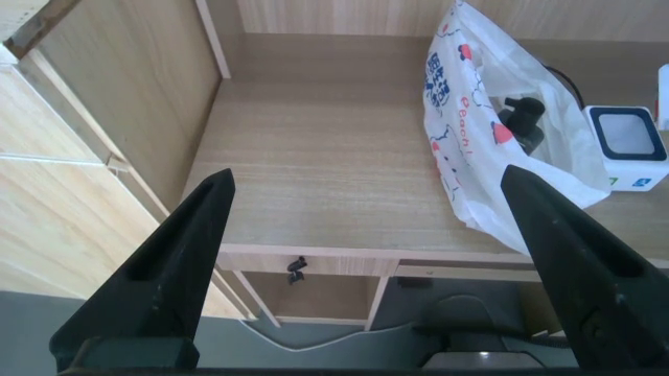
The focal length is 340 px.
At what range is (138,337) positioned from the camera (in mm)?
66

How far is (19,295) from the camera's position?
3.877 ft

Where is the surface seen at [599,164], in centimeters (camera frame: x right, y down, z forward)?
(32.6, -3.7, 42.0)

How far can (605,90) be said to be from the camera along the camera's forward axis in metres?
0.608

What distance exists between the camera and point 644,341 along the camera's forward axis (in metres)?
0.069

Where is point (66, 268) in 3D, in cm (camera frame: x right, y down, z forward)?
(-56.9, 15.9, 75.9)

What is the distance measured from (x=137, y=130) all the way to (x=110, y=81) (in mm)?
66

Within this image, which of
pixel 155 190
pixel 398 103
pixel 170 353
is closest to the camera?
pixel 170 353

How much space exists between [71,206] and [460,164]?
1.735 ft

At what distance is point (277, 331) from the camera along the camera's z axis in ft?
3.412

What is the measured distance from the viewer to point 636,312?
2.76 inches

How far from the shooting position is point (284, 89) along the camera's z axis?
1.986 ft

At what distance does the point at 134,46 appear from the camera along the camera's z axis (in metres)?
0.399

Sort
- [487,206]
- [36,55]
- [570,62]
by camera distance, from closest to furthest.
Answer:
[36,55], [487,206], [570,62]

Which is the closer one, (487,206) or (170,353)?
(170,353)

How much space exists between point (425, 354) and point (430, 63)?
825 millimetres

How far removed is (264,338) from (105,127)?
0.827 m

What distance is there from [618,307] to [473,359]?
106.5 cm

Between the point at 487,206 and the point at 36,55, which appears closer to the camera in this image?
the point at 36,55

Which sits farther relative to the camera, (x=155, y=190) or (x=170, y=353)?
(x=155, y=190)

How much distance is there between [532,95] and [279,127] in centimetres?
39.1

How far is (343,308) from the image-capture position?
0.968m

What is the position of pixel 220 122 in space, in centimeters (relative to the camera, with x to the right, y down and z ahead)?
(-17.6, -11.6, 56.1)
